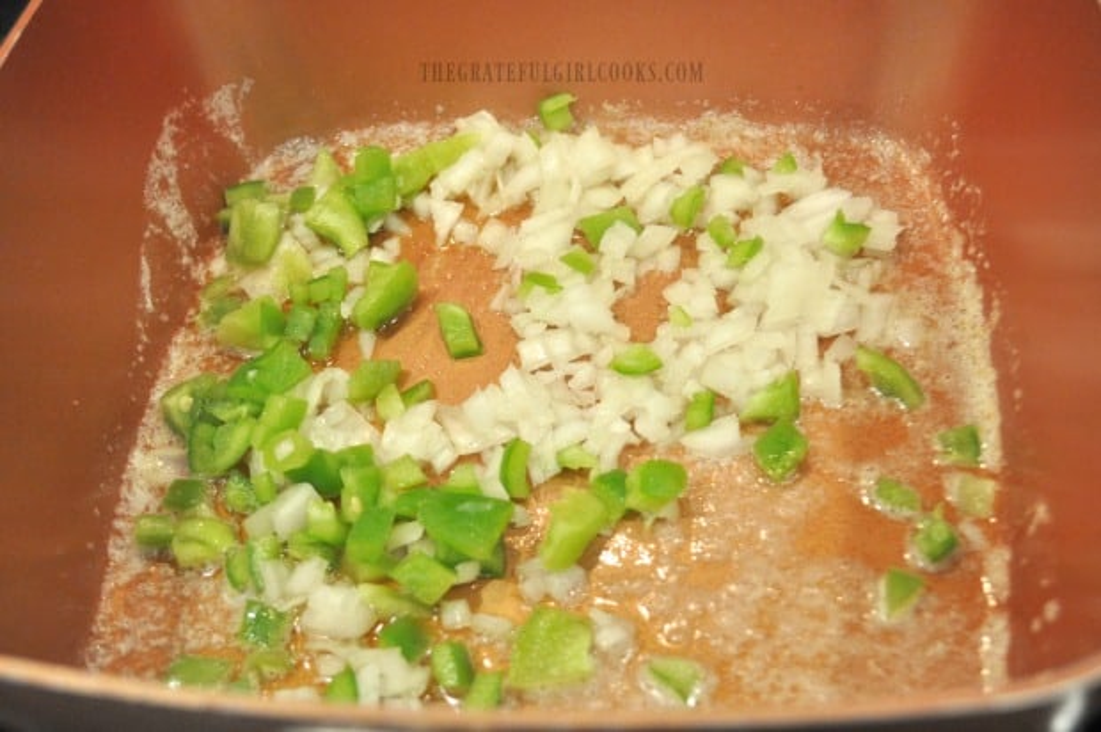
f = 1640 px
Input: camera to the diced green bell pepper seen at 551,651 distance pls
Output: 14.0 inches
Input: How wide should I open the fingers to get around the diced green bell pepper seen at 551,651?
Output: 0.7 inches
